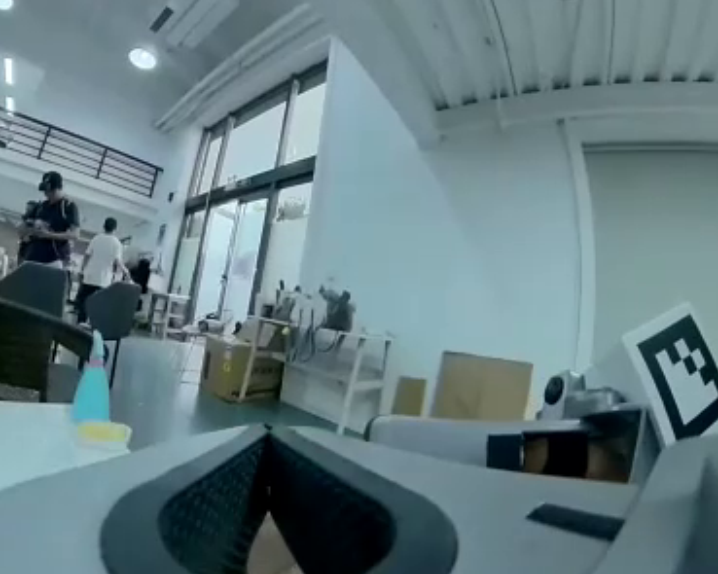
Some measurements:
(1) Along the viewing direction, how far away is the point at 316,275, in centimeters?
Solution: Around 278.3 cm.
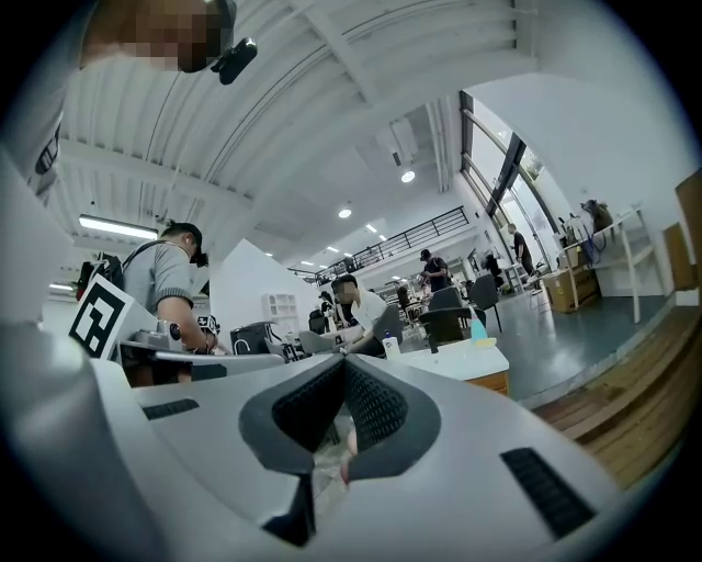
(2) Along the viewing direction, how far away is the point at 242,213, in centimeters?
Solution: Around 194.9 cm.
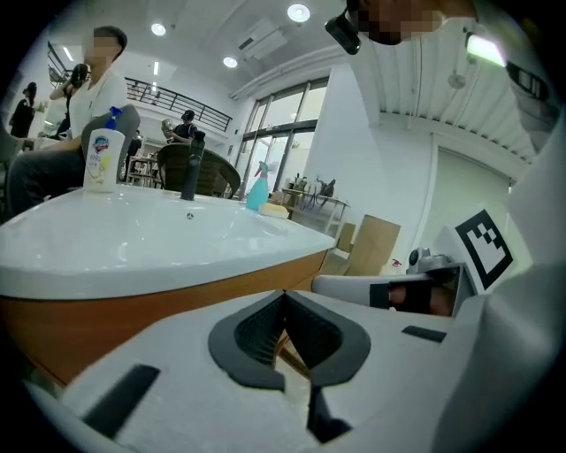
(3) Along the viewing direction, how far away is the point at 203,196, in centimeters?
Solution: Around 42.4 cm.
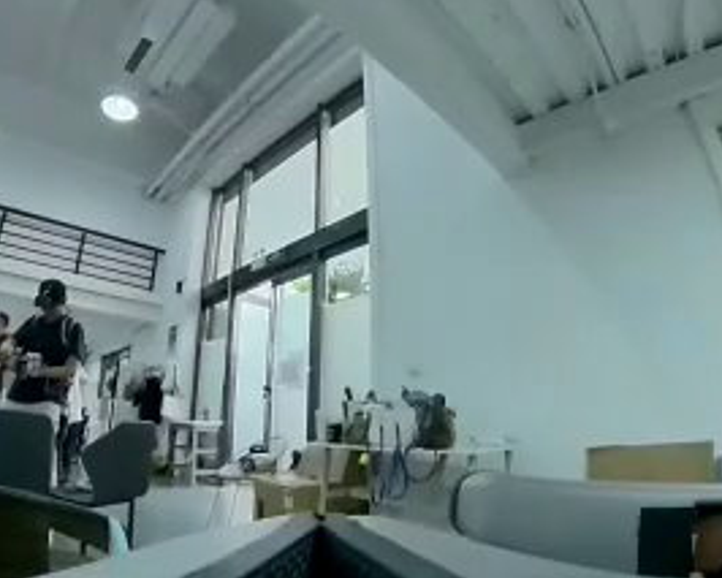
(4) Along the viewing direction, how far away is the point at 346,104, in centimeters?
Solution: Around 445.3 cm.
